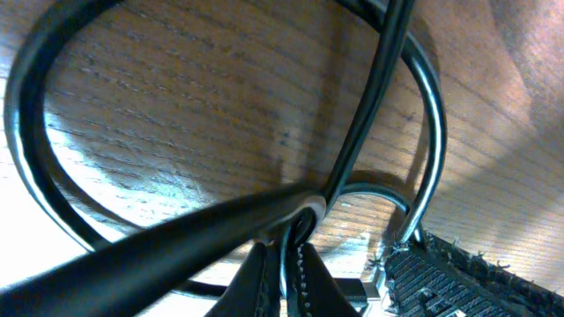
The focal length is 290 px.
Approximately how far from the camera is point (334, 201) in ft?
0.302

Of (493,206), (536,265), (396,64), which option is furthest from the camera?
(536,265)

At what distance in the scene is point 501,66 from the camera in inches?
3.24

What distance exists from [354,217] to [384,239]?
2.6 cm

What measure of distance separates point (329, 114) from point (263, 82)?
0.067ft

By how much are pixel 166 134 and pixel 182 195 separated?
1.9 centimetres

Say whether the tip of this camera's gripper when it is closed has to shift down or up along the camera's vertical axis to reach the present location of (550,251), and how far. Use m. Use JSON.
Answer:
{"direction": "down", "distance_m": 0.031}

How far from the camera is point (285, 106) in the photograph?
2.75 inches

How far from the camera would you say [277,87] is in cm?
6.6

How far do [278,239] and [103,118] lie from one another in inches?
2.32

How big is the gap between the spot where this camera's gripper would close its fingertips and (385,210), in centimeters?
4.4

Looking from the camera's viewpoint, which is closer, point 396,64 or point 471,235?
point 396,64

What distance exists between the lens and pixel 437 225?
0.128 metres

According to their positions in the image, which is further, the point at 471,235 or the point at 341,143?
the point at 471,235

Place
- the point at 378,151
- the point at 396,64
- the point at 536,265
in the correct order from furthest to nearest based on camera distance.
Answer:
the point at 536,265 → the point at 378,151 → the point at 396,64

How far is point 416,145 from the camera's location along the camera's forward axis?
9.2cm

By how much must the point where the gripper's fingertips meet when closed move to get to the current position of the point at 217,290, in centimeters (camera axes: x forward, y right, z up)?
(0.7, -2.3, -1.4)

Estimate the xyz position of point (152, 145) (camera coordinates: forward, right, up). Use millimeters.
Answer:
(66, -31, 3)

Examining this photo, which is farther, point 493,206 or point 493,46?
point 493,206

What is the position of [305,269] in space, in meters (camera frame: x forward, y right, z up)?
(0.075, 0.006, -0.029)

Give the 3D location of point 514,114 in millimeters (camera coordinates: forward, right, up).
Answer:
(97, 79, 15)

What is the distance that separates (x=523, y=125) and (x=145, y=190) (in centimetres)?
12.7

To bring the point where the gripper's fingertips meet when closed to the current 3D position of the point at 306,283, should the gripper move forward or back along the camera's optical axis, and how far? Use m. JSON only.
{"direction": "back", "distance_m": 0.025}

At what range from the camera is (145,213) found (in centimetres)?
7.7

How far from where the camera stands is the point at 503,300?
0.088 meters

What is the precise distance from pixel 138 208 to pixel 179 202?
0.010 m

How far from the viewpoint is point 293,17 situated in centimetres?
5.8
